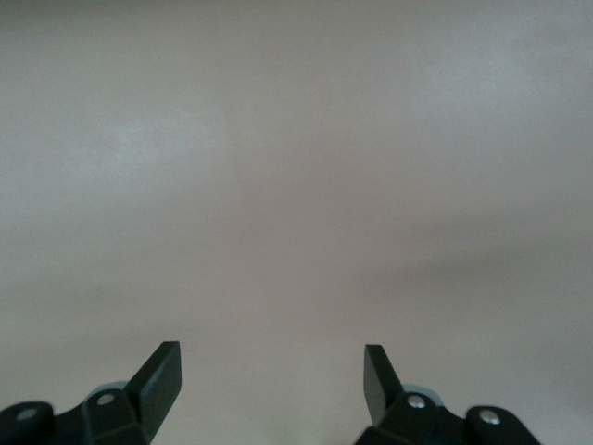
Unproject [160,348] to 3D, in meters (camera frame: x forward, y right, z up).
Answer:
(0.140, -0.054, -0.049)

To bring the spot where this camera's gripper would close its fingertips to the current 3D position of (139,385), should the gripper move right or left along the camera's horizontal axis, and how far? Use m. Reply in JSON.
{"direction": "left", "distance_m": 0.042}

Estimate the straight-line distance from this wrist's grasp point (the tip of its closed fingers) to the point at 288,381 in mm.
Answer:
512

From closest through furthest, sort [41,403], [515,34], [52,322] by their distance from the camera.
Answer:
[41,403] → [515,34] → [52,322]

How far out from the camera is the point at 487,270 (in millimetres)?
590

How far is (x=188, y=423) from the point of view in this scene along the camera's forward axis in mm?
644

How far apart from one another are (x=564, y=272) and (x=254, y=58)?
607mm

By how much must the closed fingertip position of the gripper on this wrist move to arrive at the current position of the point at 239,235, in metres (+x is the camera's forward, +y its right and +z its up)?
(0.421, -0.086, 0.040)

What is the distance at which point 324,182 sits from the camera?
56.9cm

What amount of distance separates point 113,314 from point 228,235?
0.247m

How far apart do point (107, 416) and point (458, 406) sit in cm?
68.3

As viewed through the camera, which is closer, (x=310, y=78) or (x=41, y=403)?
(x=41, y=403)

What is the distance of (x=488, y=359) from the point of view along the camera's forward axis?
61.5cm

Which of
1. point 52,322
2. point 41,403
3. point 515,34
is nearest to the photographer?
point 41,403

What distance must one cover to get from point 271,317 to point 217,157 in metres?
0.279

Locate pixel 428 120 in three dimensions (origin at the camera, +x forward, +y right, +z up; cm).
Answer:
(55.2, 20.0, 16.1)

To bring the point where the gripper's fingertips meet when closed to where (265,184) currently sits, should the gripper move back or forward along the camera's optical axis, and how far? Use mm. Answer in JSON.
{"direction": "forward", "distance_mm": 406}

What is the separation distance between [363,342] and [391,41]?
484mm

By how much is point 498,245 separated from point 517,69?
0.896ft

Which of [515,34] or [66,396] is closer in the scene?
[515,34]

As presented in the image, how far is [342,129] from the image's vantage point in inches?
21.88

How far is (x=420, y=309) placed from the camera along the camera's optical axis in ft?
1.976

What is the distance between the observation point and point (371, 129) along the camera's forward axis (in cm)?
55.5

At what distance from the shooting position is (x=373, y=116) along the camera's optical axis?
552mm

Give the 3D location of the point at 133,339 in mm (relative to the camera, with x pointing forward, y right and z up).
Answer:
(618, -286, -201)

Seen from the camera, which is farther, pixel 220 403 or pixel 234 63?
pixel 220 403

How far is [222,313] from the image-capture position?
1.996 feet
